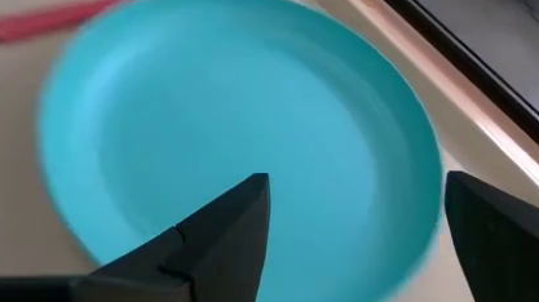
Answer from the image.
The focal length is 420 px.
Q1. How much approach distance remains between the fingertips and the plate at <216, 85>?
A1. 190 mm

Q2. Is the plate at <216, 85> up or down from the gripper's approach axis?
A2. down

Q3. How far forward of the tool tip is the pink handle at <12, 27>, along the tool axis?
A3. 170 mm

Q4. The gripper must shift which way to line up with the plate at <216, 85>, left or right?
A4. left

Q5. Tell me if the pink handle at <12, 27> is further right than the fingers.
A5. no

